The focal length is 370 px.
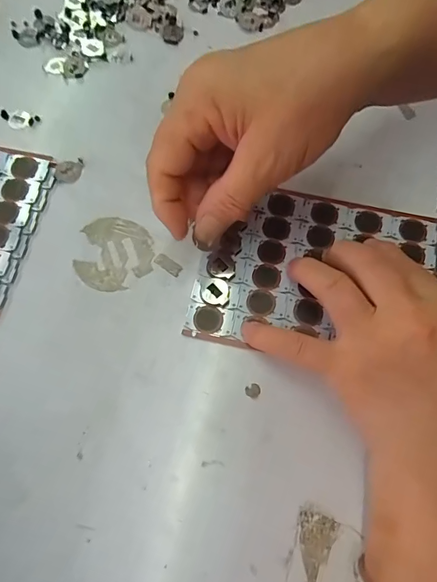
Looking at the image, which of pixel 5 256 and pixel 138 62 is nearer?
pixel 5 256

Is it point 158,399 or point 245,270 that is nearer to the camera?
point 158,399

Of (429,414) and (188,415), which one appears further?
(188,415)

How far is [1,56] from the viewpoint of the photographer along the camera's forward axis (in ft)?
1.037

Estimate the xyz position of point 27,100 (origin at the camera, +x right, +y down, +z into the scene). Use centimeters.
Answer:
(-14.1, -13.8, 29.9)

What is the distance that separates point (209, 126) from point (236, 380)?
5.33 inches

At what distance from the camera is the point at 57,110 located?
297 millimetres

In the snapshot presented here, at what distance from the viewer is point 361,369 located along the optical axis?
0.176m

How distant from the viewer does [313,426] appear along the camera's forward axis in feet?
0.676

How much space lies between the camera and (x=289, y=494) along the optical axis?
193 millimetres

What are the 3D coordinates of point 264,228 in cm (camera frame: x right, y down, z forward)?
(3.2, -4.1, 25.6)

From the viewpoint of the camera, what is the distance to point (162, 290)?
0.243m

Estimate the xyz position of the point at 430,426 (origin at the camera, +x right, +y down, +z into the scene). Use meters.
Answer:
(0.096, 0.061, 0.158)

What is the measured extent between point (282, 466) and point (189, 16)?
35.4 cm

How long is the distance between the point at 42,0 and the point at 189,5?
4.66 inches

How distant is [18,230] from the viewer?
25.3 centimetres

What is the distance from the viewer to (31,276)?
24.5 centimetres

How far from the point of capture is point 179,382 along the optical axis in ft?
0.715

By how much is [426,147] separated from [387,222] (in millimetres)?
70

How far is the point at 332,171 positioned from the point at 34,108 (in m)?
0.223

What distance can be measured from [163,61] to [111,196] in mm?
126

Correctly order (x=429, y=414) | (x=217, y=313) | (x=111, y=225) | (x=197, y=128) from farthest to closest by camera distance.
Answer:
(x=111, y=225) > (x=217, y=313) > (x=197, y=128) > (x=429, y=414)

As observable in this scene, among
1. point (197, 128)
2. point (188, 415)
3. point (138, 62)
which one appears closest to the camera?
point (197, 128)
